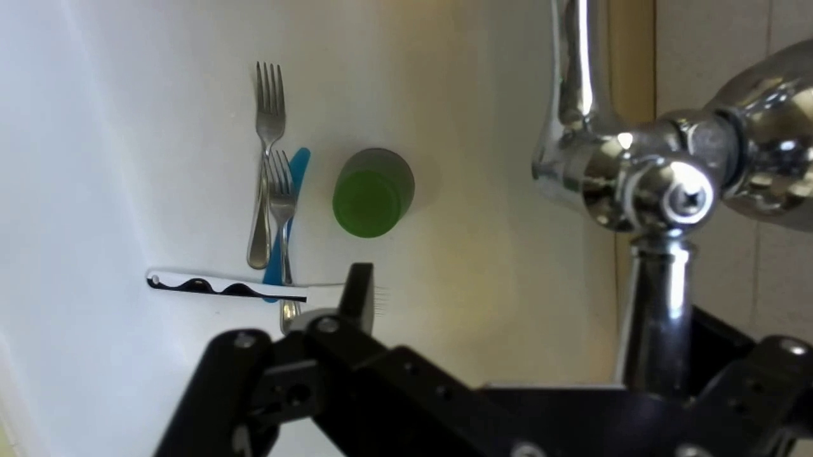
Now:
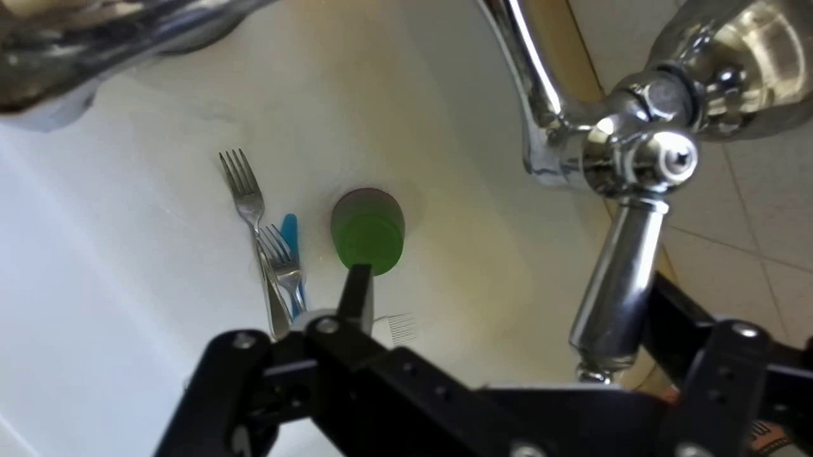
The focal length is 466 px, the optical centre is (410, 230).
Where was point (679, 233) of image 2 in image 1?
hidden
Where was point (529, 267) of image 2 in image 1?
[519, 288]
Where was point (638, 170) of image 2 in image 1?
[639, 201]
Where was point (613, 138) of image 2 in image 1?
[626, 154]
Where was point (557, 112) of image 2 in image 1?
[585, 113]
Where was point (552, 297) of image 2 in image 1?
[531, 326]
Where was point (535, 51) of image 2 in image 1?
[586, 40]
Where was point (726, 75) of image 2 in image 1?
[788, 145]
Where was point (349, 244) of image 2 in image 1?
[345, 198]
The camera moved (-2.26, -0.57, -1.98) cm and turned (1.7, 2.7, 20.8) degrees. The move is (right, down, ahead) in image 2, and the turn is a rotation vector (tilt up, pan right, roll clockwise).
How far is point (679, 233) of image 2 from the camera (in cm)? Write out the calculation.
In image 1: hidden, so can't triangulate
Depth by eye: about 33.3 cm
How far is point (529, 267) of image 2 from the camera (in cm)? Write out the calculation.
In image 1: (519, 288)
Lens distortion: small
Without the rotation = (519, 288) rotated by (-1.7, -2.7, -20.8) degrees = (513, 263)
Disparity in x = 513 - 529 = -16 px
Pixels from centre = 513 - 410 = 103 px
Depth = (focal length * move right - pixels from centre * move ahead) / disparity = (466 * (-2.26) - 103 * (-1.98)) / (-16) = (-1053.16 - (-203.94)) / (-16) = -849.22 / (-16) = 53.1 cm
